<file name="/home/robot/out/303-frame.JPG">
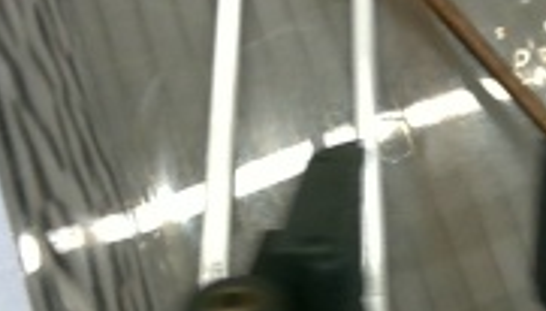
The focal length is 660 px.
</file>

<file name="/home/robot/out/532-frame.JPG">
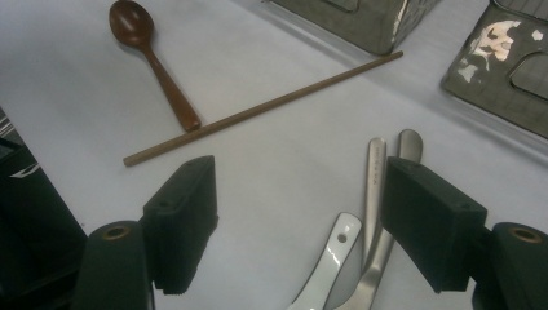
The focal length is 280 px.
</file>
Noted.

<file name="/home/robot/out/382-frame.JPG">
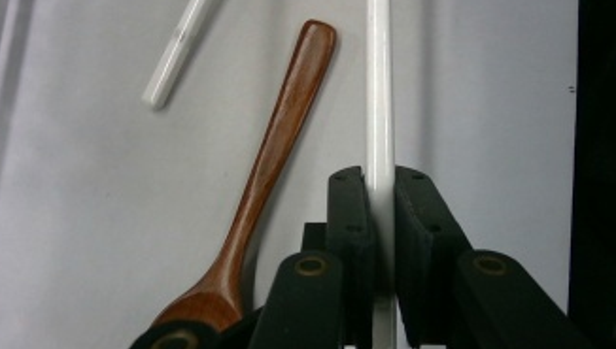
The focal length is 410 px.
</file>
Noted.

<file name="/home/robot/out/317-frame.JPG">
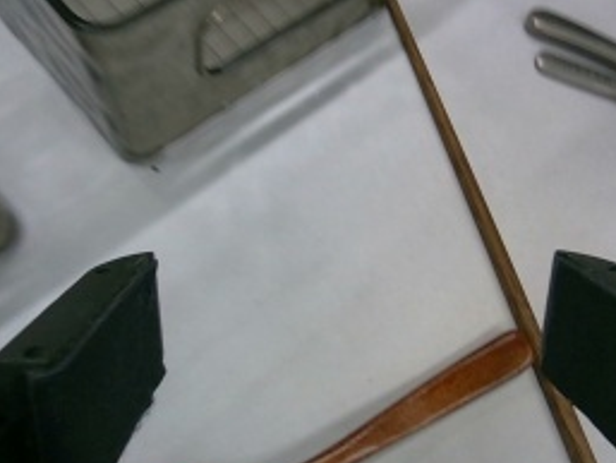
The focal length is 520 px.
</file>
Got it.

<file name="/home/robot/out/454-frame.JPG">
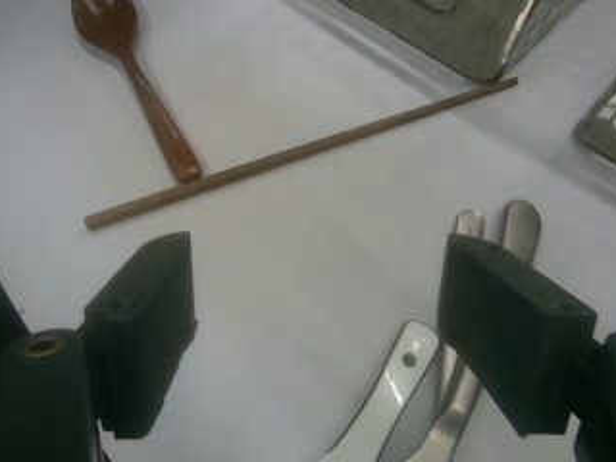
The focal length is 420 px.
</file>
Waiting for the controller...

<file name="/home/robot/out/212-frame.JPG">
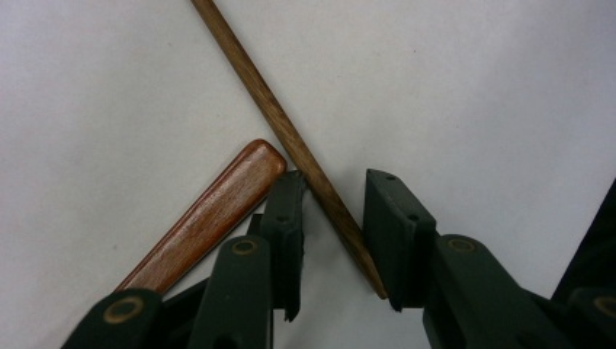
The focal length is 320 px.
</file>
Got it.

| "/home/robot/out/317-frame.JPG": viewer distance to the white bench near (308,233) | 8 in |
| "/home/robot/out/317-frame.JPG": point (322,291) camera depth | 8 in |
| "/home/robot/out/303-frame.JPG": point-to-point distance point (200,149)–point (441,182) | 3 in |
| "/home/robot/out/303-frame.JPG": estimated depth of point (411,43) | 7 in |
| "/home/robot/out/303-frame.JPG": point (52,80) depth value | 6 in |
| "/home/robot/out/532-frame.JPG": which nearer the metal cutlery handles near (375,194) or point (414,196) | Point (414,196) |
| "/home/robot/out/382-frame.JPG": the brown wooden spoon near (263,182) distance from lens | 7 in |
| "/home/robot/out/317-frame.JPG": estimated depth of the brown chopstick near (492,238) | 9 in |
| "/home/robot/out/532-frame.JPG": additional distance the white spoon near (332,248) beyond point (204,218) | 4 in |
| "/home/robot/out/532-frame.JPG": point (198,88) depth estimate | 10 in |
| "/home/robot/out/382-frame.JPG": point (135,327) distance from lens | 7 in |
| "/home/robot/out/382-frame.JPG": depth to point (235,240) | 6 in |
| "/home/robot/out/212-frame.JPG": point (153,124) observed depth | 4 in |
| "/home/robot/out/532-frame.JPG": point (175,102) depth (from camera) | 10 in |
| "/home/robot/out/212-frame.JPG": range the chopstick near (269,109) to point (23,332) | 4 in |
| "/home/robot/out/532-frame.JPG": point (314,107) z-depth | 9 in |
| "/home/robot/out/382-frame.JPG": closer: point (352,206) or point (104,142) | Point (352,206) |
